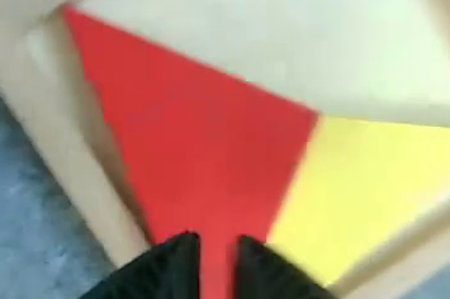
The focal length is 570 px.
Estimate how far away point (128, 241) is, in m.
0.14
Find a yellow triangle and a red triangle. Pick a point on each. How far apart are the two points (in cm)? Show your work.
Yellow triangle: pixel (378, 181), depth ≈ 15.3 cm
Red triangle: pixel (194, 136), depth ≈ 14.2 cm
Offset across the image ≈ 5.0 cm
Depth offset = 15.3 - 14.2 = 1.1 cm
Straight-line distance = √(offset across the image² + depth offset²) = √(5.0² + 1.1²) = 5.1 cm
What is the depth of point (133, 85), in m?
0.14
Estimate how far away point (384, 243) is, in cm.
15.8
